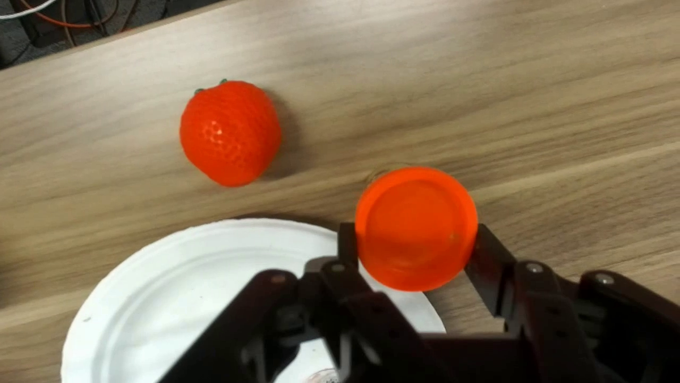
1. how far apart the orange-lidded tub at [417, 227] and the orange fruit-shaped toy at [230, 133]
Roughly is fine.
Approximately 8 cm.
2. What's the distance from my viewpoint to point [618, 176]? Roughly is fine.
Point [618, 176] sits about 21 cm away.
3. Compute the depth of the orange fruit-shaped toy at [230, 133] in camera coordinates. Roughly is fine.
Approximately 16 cm.
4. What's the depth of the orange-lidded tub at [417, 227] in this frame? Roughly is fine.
16 cm, roughly.
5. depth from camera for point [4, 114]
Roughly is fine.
That's 20 cm.
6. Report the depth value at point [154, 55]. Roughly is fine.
It's roughly 19 cm from the lens.
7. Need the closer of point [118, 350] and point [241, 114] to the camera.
It's point [241, 114].
